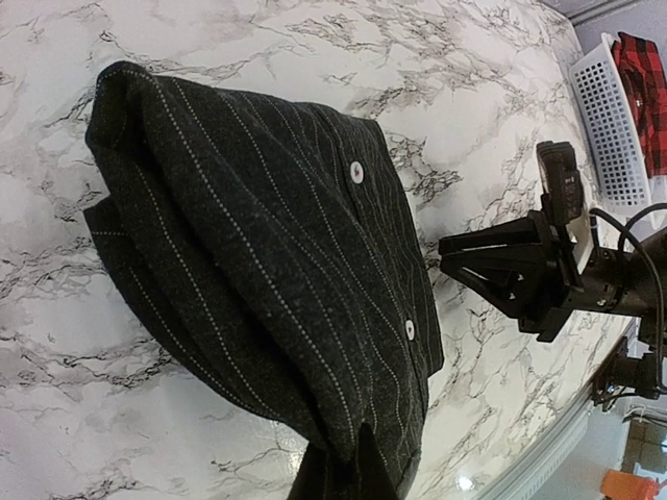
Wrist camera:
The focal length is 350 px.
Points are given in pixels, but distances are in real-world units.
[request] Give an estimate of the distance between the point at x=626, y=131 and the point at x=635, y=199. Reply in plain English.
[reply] Measured in 3D, the distance from the point at x=626, y=131 to the point at x=635, y=199 is 0.115 metres.
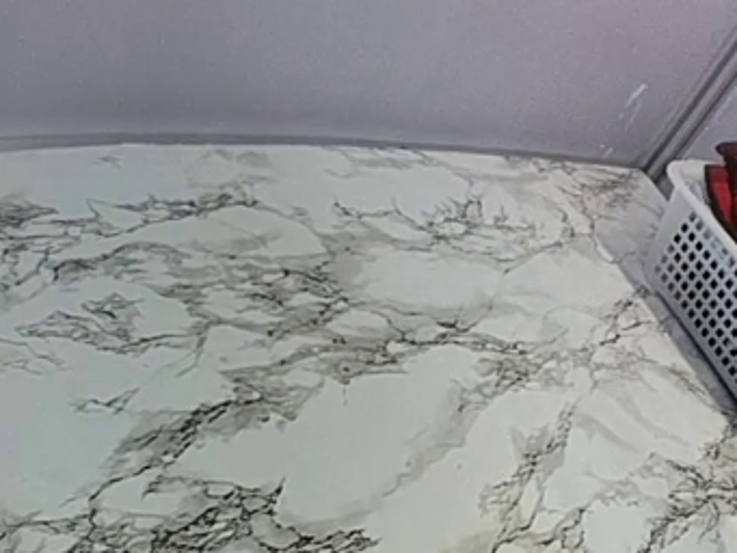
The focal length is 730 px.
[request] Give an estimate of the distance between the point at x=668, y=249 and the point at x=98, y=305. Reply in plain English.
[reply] Measured in 3D, the distance from the point at x=668, y=249 to the point at x=98, y=305 is 0.479 metres.
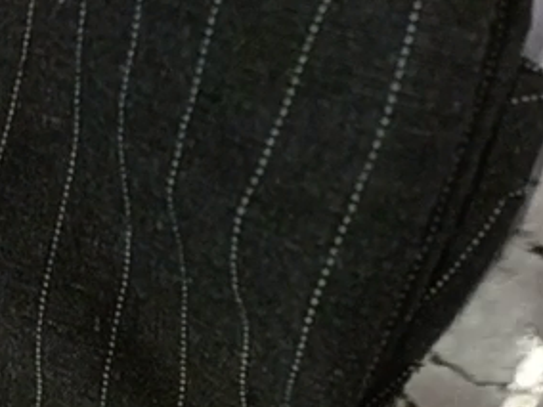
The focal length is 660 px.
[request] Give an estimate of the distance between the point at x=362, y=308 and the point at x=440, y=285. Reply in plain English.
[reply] Measured in 3D, the distance from the point at x=362, y=308 to the point at x=440, y=285 is 0.019 metres.
